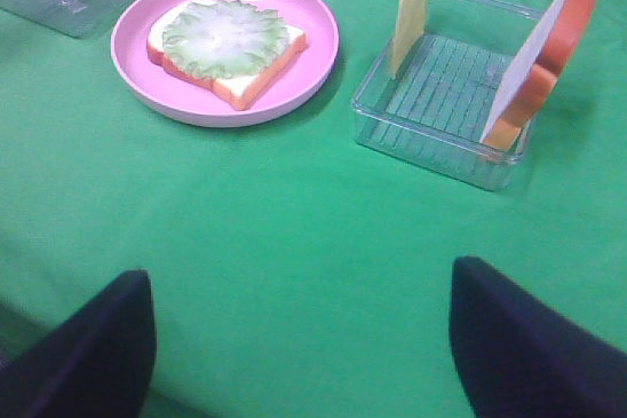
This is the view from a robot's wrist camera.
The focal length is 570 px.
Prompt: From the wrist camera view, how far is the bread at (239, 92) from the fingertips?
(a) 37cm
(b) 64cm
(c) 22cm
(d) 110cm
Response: (a) 37cm

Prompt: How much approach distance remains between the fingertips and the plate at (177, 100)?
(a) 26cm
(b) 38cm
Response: (b) 38cm

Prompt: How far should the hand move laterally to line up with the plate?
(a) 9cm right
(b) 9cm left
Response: (b) 9cm left

